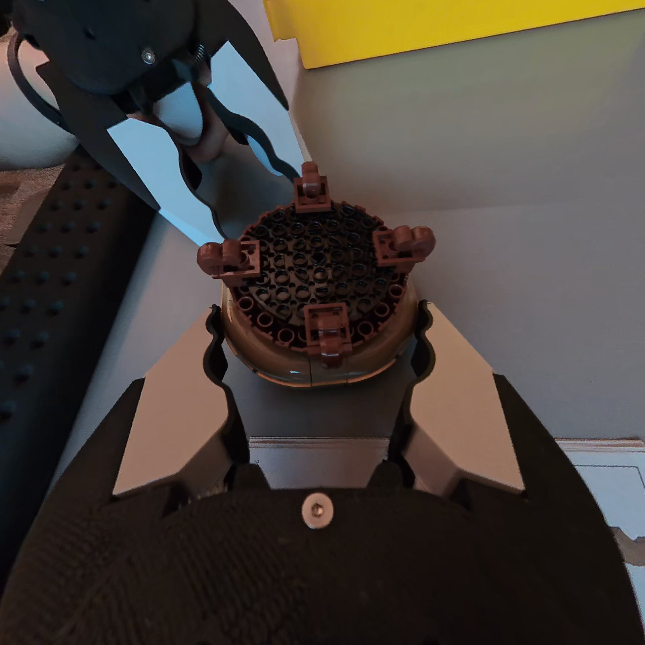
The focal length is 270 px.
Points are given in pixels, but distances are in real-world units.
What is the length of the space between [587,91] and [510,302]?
6.56 inches

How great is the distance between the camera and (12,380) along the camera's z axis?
0.537 ft

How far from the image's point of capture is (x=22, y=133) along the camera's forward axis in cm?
25.0

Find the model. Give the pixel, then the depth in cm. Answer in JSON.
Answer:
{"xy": [317, 265], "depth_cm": 11.5}

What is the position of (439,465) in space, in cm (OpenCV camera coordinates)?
(2.7, 3.3, 6.3)

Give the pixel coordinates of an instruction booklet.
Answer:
(593,488)

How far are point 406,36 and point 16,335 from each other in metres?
0.360

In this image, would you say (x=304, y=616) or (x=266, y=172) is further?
(x=266, y=172)

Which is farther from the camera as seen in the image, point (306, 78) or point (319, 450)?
point (306, 78)

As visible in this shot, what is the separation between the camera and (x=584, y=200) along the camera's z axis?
0.511ft

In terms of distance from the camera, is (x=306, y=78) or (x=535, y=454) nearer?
(x=535, y=454)

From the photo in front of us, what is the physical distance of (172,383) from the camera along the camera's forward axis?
83mm

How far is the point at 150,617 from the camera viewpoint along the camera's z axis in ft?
0.127

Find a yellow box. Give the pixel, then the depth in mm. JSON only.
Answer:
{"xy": [454, 28], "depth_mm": 211}

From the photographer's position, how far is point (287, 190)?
0.667 feet

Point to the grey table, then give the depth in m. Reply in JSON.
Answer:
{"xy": [506, 209], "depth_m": 0.163}

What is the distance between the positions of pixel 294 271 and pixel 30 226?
243mm

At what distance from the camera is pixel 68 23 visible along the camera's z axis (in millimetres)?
120

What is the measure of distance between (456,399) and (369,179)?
0.168 metres

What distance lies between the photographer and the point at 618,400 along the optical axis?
12.1 centimetres

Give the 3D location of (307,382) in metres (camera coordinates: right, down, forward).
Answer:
(-0.006, 0.026, 0.118)
